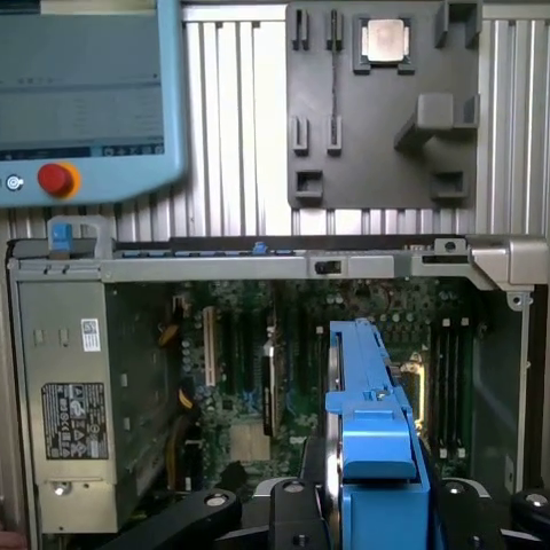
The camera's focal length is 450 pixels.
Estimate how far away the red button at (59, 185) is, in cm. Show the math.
Actual span: about 3.7 cm
Opposite edges: (59, 163), (59, 198)
Apparent span = 198 - 163 = 35 px
Distance = focal length * actual span / apparent span = 450 * 3.7 / 35 = 47.6 cm
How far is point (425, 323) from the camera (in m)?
0.495
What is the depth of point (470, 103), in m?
0.464
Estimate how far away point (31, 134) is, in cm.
46.0
